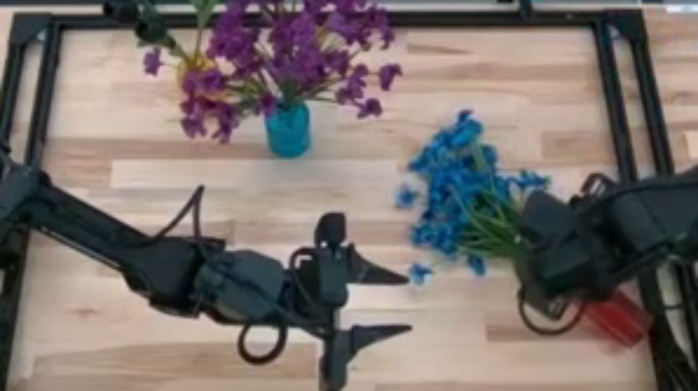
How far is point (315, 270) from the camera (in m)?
0.736
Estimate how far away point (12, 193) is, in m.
0.666
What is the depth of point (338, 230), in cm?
80.6
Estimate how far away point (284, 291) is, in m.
0.767
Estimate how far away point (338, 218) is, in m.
0.812
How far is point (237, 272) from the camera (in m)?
0.696
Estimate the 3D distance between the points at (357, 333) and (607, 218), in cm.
27.2
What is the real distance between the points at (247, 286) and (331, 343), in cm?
13.7
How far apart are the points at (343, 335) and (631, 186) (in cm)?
32.0
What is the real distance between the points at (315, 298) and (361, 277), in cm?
11.6
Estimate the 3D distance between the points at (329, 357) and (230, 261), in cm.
14.6
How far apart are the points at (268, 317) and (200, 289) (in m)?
0.078
